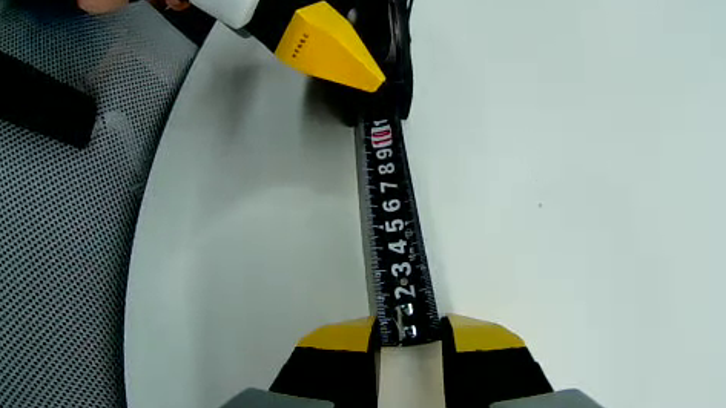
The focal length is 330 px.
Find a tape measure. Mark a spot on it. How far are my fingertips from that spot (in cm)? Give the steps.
Where the fingertips would meet: pixel (412, 314), depth ≈ 12.5 cm
Tape measure: pixel (401, 290), depth ≈ 12.0 cm
Forward = object depth - fingertip depth = 12.0 - 12.5 = -0.5 cm
Right of the fingertips ≈ -0.4 cm
Down from the fingertips ≈ -1.3 cm
Straight-line distance = √(forward² + right² + down²) = √((-0.5)² + (-0.4)² + (-1.3)²) = 1.4 cm
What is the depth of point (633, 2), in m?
0.27
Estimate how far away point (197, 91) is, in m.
0.22
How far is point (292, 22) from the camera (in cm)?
12.2
